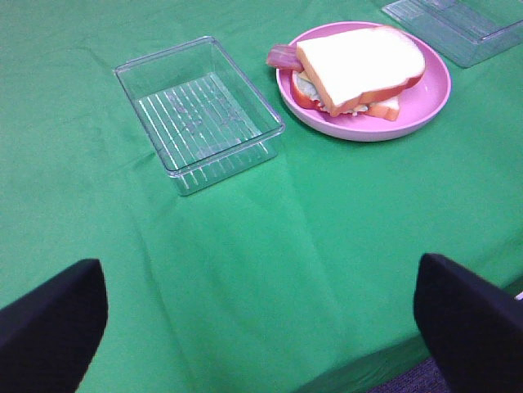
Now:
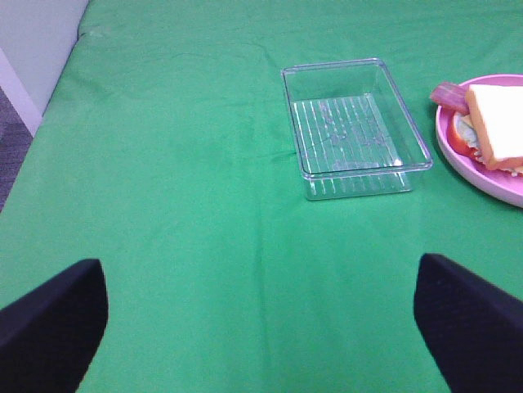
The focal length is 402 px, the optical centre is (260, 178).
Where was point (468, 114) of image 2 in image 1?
[303, 70]
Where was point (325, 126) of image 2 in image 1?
[178, 116]
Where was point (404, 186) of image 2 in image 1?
[268, 153]
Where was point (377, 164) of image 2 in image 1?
[239, 140]
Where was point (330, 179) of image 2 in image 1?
[199, 169]
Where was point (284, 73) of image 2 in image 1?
[117, 72]
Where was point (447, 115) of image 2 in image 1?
[287, 76]
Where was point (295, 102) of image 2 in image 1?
[140, 99]
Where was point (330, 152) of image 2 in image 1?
[191, 141]
